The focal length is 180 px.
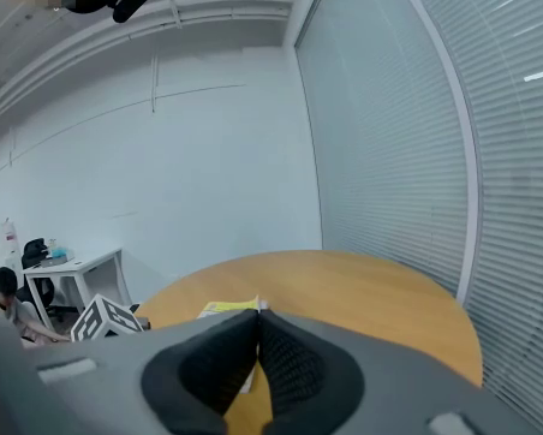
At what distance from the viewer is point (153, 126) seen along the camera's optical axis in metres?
1.389

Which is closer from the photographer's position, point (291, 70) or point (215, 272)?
point (215, 272)

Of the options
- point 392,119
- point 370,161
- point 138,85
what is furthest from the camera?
point 138,85

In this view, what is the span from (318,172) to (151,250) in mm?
1631

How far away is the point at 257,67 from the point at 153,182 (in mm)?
1491

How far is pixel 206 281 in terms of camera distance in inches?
26.98

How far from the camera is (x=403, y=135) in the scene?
584 millimetres

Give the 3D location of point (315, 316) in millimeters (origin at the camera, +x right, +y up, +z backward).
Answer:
(115, -254, -427)

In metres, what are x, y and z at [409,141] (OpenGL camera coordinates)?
(0.515, 0.284, -0.565)

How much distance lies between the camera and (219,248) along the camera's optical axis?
1.602m

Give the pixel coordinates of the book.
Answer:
(225,308)

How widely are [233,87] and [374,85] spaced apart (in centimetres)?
132.7

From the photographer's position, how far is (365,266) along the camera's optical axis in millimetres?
675

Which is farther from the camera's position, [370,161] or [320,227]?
[320,227]

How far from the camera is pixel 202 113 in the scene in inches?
57.52

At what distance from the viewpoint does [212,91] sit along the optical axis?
1455mm

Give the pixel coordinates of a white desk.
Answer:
(79,268)

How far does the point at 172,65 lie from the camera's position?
4.442 feet

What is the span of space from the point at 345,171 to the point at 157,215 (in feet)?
5.114
